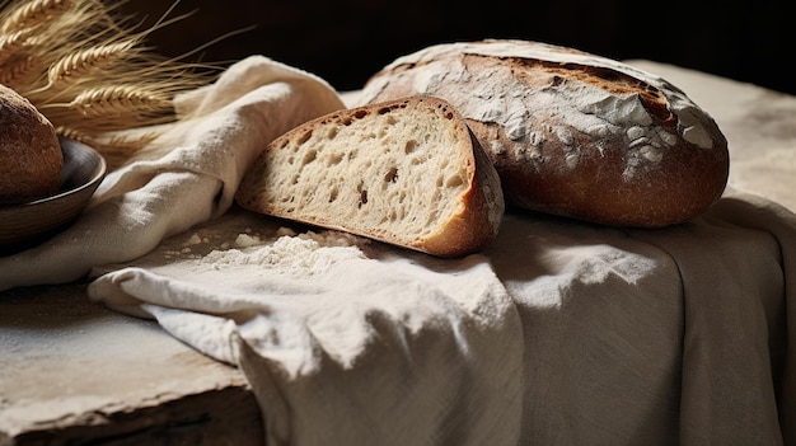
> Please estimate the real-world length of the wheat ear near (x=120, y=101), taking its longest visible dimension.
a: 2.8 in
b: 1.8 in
a
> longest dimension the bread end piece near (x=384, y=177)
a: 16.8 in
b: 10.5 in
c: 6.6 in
c
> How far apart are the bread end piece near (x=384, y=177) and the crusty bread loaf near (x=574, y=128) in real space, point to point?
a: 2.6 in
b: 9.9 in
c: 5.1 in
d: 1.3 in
c
